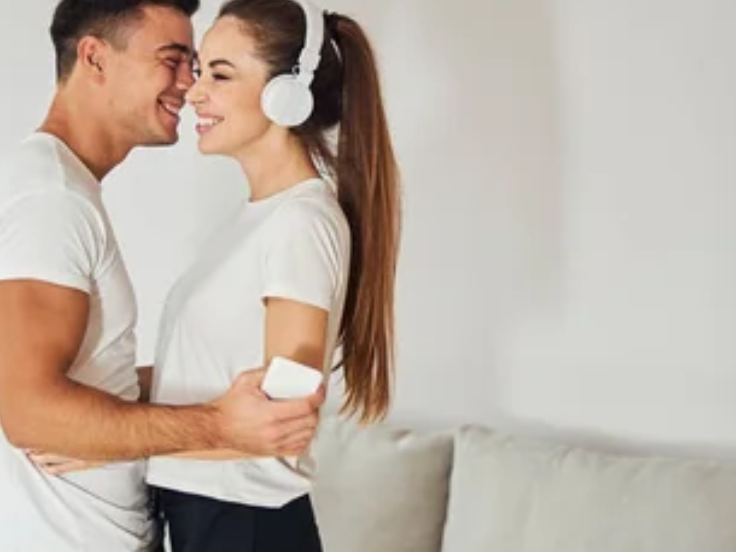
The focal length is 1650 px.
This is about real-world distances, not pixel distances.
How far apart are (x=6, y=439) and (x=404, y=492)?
53.9 inches

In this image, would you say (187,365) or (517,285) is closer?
(187,365)

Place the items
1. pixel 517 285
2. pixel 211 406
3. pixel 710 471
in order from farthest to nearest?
pixel 517 285 > pixel 710 471 > pixel 211 406

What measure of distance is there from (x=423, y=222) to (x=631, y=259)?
0.49 meters

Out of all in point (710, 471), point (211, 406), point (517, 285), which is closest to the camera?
point (211, 406)

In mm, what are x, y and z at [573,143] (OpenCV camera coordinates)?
(387, -250, 3100)

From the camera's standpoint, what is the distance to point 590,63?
10.1ft

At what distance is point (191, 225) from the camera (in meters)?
3.70

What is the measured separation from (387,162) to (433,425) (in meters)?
1.48

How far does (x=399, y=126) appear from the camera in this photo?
11.0ft

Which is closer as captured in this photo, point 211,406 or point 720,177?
point 211,406

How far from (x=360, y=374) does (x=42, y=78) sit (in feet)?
7.41

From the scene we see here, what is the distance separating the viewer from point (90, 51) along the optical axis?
1.80 m

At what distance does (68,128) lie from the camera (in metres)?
1.79

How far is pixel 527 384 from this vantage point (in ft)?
10.4

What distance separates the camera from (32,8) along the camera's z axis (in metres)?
4.00

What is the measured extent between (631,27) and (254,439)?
5.32 feet

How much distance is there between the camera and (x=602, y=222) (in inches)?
121

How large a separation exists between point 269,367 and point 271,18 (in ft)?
1.40

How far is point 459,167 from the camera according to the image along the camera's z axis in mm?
3278

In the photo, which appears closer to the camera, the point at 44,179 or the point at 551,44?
the point at 44,179

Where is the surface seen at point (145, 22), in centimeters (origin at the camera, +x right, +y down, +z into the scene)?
(-24, -27, 180)

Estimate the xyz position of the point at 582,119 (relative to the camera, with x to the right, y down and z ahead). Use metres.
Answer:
(0.40, -0.29, 3.08)
